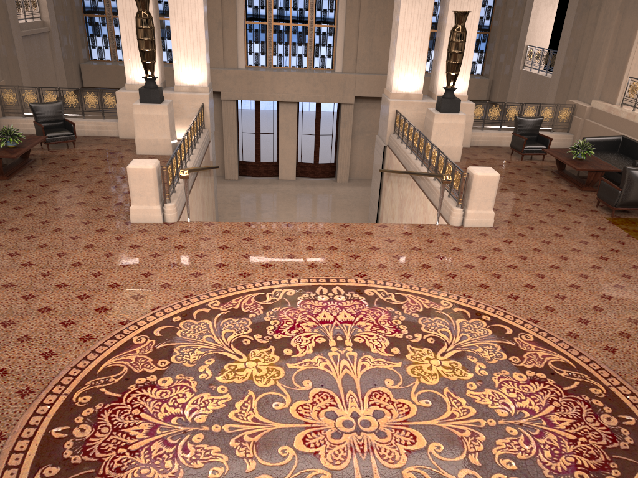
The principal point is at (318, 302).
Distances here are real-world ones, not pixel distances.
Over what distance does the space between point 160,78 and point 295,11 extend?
7987 millimetres

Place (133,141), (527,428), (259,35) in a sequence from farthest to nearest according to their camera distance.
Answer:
(259,35) > (133,141) > (527,428)

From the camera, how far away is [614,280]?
6843 mm

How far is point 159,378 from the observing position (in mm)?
4756

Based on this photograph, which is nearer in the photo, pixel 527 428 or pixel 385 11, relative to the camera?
pixel 527 428

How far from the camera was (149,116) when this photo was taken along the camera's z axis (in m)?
10.6

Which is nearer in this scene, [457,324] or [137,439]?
[137,439]

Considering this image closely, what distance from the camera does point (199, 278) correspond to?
6.40m

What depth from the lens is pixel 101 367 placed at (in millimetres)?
4848

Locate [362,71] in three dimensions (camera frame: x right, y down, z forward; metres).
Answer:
(1.46, -7.70, 18.30)

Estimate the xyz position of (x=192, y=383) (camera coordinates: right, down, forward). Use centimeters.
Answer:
(-108, 70, 471)

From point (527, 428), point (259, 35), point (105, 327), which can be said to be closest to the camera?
point (527, 428)

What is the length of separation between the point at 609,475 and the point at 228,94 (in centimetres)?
1695

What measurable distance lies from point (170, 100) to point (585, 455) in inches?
393

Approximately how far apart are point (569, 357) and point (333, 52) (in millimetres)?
16102

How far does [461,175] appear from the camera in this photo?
26.3 feet

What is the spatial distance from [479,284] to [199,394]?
12.1 ft

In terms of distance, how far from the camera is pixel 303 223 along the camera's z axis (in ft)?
26.5

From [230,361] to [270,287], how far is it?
4.93ft

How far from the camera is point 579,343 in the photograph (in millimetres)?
5531

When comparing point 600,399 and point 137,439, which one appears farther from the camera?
point 600,399

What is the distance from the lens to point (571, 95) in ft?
45.4

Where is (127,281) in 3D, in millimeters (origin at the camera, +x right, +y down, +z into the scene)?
(-2183, -232, 6255)
